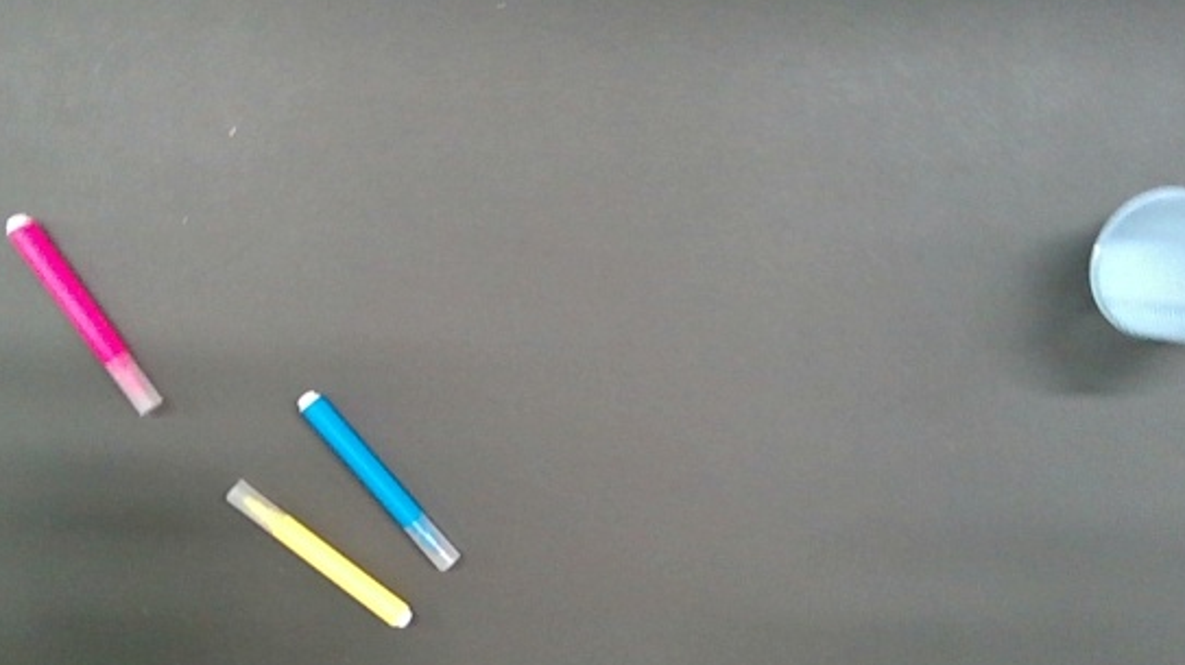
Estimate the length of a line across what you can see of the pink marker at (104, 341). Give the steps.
Actual span ~ 13.8 cm
Edges: (13, 216), (154, 409)
Apparent span = sqrt((154 - 13)**2 + (409 - 216)**2) = 239 px
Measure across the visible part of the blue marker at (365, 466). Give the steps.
Actual span ~ 13.4 cm
Edges: (303, 394), (450, 564)
Apparent span = sqrt((450 - 303)**2 + (564 - 394)**2) = 225 px
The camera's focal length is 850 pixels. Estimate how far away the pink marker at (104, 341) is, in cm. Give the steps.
Depth = focal length * actual span / apparent span = 850 * 13.8 / 239 = 49.1 cm
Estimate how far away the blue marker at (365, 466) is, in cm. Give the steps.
Depth = focal length * actual span / apparent span = 850 * 13.4 / 225 = 50.6 cm
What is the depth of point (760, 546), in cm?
51.1
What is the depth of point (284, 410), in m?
0.507
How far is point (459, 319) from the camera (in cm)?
49.4
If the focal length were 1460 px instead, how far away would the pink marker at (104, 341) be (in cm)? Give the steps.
Depth = focal length * actual span / apparent span = 1460 * 13.8 / 239 = 84.3 cm
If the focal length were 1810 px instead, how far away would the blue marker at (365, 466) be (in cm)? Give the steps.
Depth = focal length * actual span / apparent span = 1810 * 13.4 / 225 = 107.8 cm
